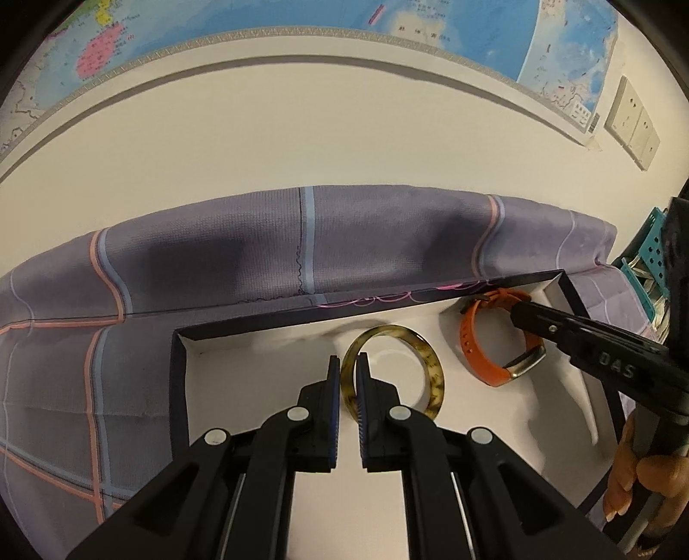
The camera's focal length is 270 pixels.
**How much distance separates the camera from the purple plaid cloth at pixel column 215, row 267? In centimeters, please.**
around 17.7 cm

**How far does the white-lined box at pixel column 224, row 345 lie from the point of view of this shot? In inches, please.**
around 5.3 in

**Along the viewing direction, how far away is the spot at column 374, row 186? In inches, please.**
around 7.3 in

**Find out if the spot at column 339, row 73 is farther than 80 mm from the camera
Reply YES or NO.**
YES

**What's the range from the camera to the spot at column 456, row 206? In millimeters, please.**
around 198 mm

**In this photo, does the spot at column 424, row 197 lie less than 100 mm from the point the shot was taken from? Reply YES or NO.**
NO

